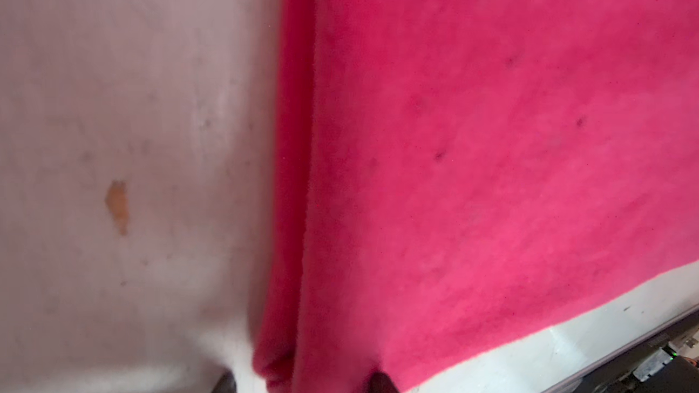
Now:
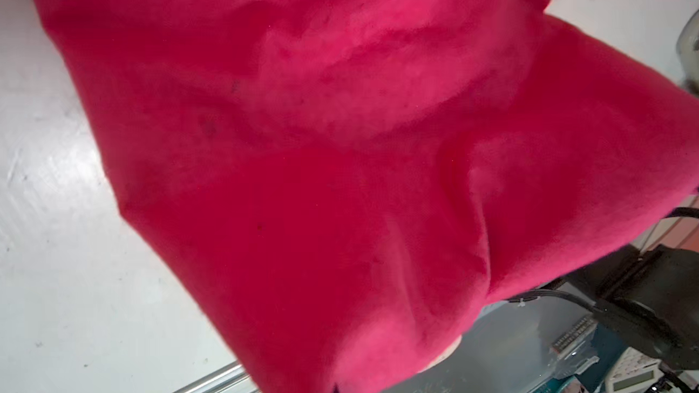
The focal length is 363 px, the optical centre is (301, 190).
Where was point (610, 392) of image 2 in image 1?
out of view
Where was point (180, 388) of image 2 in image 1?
out of view
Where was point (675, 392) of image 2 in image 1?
out of view
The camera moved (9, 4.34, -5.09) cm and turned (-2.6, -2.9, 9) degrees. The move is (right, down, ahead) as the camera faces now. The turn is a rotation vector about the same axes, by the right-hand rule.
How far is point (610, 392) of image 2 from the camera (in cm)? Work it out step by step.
Same point in image 1: out of view, so can't triangulate
Depth by eye ≈ 71.9 cm
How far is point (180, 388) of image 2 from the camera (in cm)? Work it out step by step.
Same point in image 1: out of view, so can't triangulate
Depth by eye ≈ 24.3 cm
